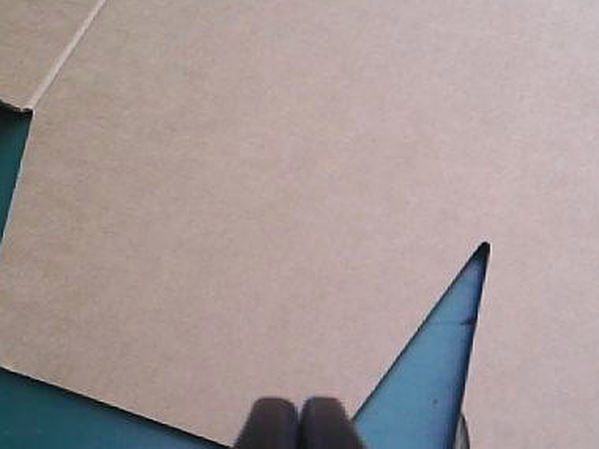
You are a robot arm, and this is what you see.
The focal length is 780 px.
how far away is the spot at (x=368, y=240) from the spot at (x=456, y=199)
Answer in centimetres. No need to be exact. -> Close to 4 cm.
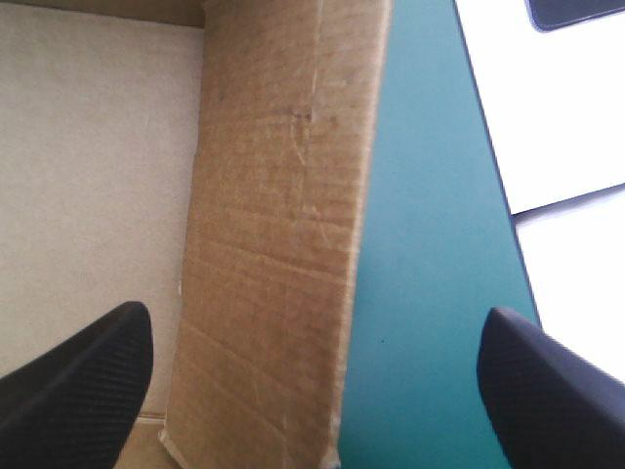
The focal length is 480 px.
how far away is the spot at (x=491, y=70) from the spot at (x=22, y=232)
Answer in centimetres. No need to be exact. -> Close to 23 cm.
